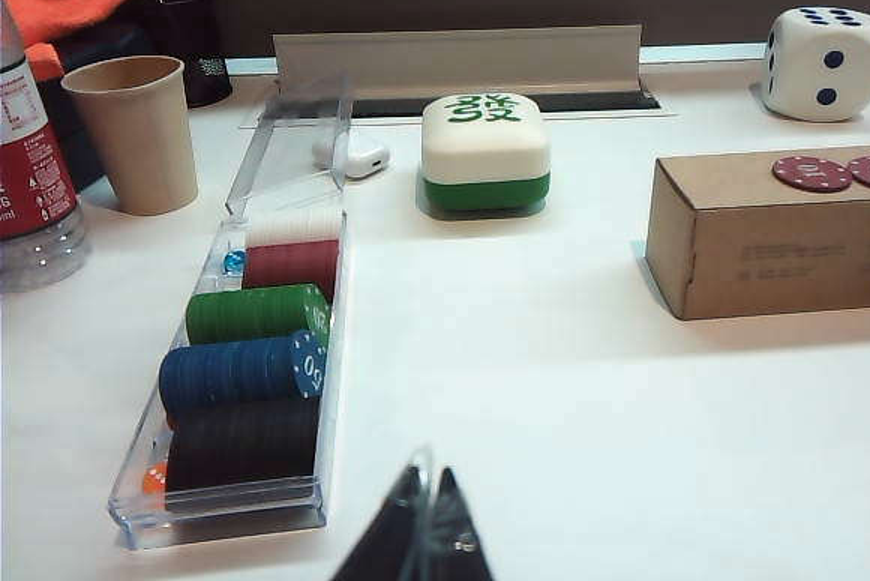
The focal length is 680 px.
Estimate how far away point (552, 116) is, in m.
0.630
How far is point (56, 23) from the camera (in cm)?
52.4
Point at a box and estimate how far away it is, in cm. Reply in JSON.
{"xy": [741, 243], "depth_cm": 34.7}
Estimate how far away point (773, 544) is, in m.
0.254
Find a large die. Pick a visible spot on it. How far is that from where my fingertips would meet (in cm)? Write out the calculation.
Where the fingertips would meet: at (426, 495), depth: about 9.5 cm
Large die: at (825, 51), depth: about 57.1 cm
Ahead = object depth - fingertip depth = 57.1 - 9.5 = 47.6 cm
Right of the fingertips: about 28.7 cm
Down from the fingertips: about -18.0 cm
Total distance = sqrt(ahead^2 + right^2 + down^2) = sqrt(47.6^2 + 28.7^2 + (-18.0)^2) = 58.4 cm
